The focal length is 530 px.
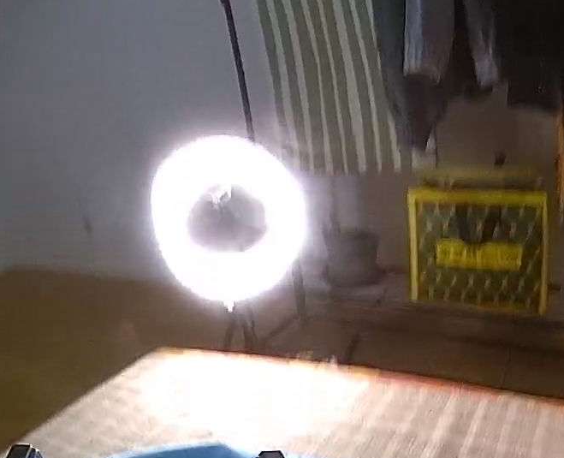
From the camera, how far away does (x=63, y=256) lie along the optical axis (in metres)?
2.38

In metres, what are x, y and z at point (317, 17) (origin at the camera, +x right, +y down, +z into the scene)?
(0.115, -0.531, 1.263)

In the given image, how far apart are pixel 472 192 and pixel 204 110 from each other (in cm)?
84.1

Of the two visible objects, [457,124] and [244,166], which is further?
[457,124]

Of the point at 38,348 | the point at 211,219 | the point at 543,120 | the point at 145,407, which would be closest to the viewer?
the point at 145,407

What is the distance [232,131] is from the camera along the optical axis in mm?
1539

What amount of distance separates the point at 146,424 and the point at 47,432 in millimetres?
161

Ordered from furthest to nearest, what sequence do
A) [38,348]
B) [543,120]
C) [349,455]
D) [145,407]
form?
[38,348] > [543,120] > [145,407] > [349,455]

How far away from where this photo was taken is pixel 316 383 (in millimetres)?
779

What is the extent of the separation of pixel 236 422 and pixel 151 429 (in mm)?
124

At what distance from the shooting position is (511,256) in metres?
1.11

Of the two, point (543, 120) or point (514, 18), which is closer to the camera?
point (514, 18)

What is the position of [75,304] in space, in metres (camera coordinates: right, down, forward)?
(-0.923, 0.331, 2.225)

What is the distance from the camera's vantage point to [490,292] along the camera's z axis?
1.15 metres

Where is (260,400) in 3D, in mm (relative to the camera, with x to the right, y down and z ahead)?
(-26, 249, 747)

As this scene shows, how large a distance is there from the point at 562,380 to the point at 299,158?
92.0cm

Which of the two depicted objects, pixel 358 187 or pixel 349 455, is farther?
pixel 358 187

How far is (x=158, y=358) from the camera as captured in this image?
0.91 m

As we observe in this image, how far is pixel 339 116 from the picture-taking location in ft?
4.30

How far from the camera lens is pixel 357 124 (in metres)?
1.29

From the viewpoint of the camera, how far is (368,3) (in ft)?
3.90

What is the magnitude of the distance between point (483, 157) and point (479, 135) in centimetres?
5.6

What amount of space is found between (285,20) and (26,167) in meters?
1.51
